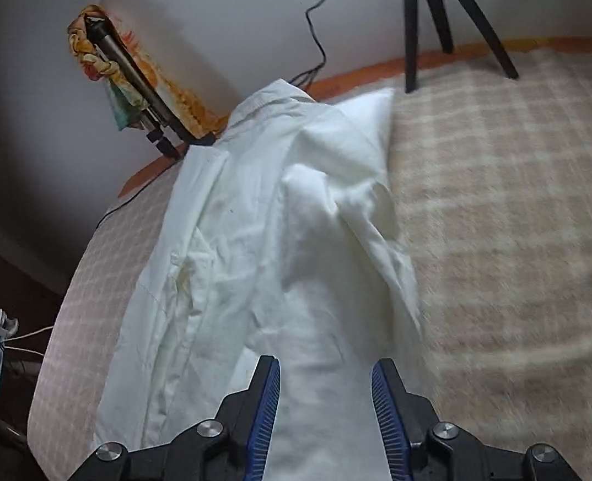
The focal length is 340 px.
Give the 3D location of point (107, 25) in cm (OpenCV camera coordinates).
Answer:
(-30.5, -35.1, 39.9)

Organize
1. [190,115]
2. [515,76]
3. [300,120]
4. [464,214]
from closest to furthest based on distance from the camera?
[464,214]
[515,76]
[300,120]
[190,115]

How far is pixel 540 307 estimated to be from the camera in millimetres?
157

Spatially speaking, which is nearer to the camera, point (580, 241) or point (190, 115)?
point (580, 241)

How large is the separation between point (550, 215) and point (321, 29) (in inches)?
15.00

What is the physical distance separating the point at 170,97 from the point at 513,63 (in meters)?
0.501

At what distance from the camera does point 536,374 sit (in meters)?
0.137

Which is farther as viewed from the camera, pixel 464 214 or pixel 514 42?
pixel 514 42

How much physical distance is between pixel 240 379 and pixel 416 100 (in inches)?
12.66

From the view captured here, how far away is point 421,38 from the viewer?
0.380 m

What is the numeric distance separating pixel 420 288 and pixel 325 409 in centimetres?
9.5

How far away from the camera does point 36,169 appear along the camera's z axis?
80.3cm

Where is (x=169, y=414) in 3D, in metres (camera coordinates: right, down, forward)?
(-0.106, 0.139, 0.237)

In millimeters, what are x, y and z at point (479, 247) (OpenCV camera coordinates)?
(120, 2, 200)

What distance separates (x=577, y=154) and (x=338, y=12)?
13.44 inches

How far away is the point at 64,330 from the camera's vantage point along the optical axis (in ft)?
1.659

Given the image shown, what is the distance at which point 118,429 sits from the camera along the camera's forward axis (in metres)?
0.253

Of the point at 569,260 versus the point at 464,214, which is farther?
the point at 464,214

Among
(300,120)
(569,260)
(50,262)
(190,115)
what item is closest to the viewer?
(569,260)

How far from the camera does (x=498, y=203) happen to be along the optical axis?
0.210 metres

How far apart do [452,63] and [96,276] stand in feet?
2.092

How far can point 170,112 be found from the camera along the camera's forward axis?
0.511m

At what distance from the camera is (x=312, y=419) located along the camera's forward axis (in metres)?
0.172
